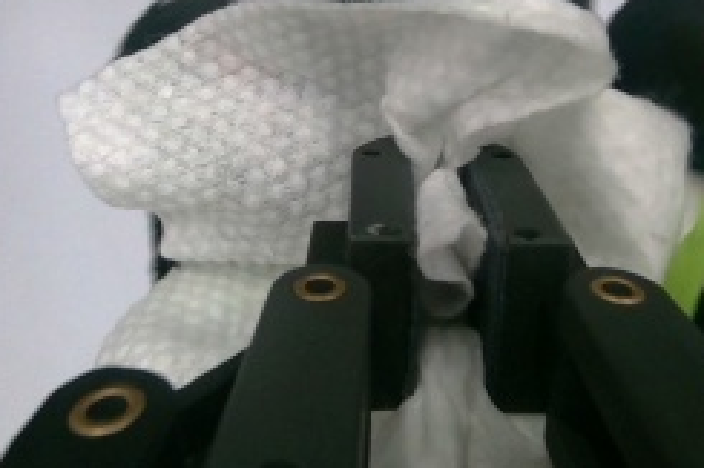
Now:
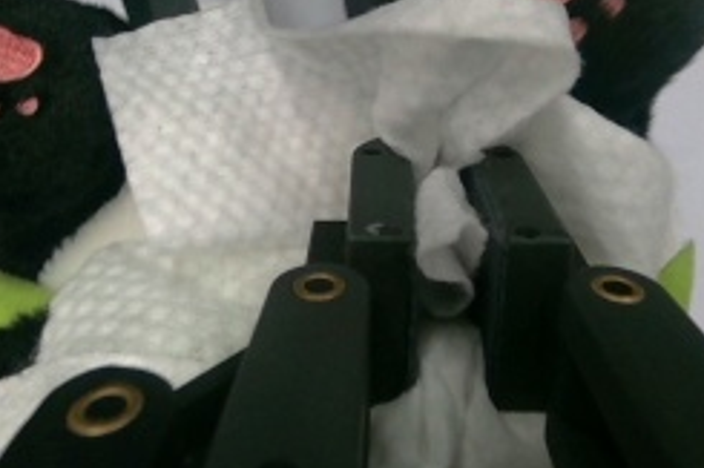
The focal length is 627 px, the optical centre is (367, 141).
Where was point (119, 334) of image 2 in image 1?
hidden
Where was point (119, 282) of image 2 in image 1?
hidden
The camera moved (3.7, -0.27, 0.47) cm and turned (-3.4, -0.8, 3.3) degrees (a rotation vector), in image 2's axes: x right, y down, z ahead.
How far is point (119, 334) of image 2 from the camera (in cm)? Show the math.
In image 1: hidden, so can't triangulate
Estimated depth ~ 7.9 cm
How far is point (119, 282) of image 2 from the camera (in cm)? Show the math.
In image 1: hidden, so can't triangulate
Estimated depth ~ 8.4 cm
